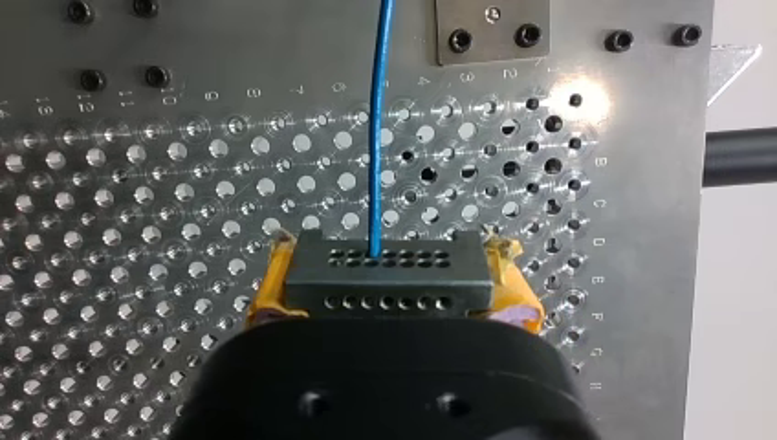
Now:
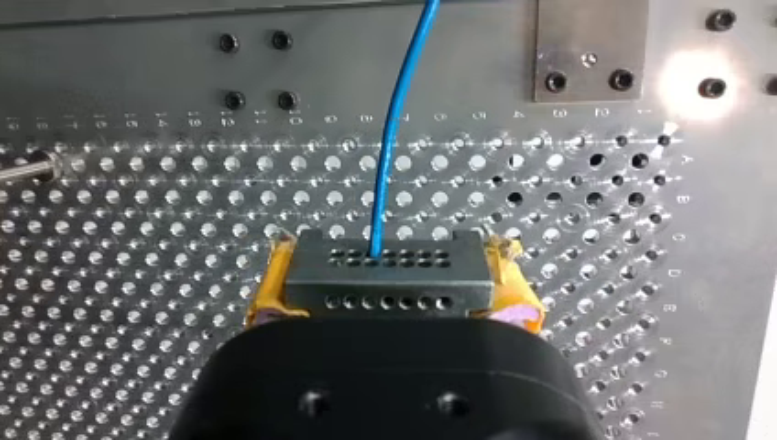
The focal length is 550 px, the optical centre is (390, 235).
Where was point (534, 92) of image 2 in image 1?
[438, 54]
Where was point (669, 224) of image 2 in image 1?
[589, 190]
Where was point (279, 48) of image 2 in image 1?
[142, 15]
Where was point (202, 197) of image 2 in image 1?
[61, 200]
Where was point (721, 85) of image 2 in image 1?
[627, 36]
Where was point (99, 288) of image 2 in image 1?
out of view
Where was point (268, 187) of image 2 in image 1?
[142, 183]
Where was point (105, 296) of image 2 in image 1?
out of view
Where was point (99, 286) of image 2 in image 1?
out of view
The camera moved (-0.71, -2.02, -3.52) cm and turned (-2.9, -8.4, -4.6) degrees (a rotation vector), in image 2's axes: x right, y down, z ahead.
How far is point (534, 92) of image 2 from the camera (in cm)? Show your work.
Same point in image 1: (438, 54)
Lens distortion: small
Corrected for the turn = (438, 54) rotated by (2.9, 8.4, 4.6) degrees = (539, 25)
Disparity in y = 25 - 92 = -67 px
Pixels from centre = 25 - 235 = -210 px
Depth = (focal length × move down - pixels from centre × move ahead) / disparity = (550 × (-2.02) - (-210) × (-3.52)) / (-67) = (-1111 - 739.2) / (-67) = -1850.2 / (-67) = 27.6 cm
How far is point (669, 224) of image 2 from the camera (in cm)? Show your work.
Same point in image 1: (589, 190)
Lens distortion: small
Corrected for the turn = (589, 190) rotated by (2.9, 8.4, 4.6) degrees = (692, 178)
Disparity in y = 178 - 224 = -46 px
Pixels from centre = 178 - 235 = -57 px
Depth = (focal length × move down - pixels from centre × move ahead) / disparity = (550 × (-2.02) - (-57) × (-3.52)) / (-46) = (-1111 - 200.64) / (-46) = -1311.64 / (-46) = 28.5 cm
